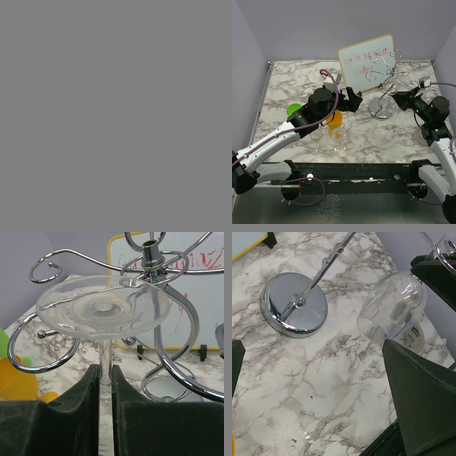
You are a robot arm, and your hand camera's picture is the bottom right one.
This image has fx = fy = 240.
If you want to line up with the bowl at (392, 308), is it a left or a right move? right
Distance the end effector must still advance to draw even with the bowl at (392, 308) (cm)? It's 10.6 centimeters.
